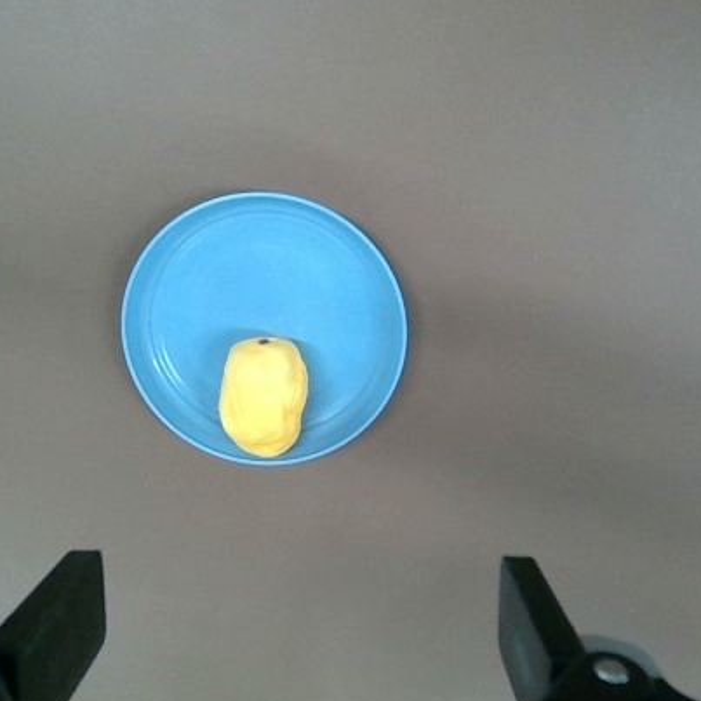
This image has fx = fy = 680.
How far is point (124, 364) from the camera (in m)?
0.500
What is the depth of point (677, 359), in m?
0.497
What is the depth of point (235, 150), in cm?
45.8
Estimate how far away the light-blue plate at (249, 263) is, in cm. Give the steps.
True span ≈ 19.8 cm
Edges: (122, 327), (406, 327)
Span in the image = 406 - 122 = 284 px
Distance = focal length * true span / span in the image = 680 * 19.8 / 284 = 47.4 cm
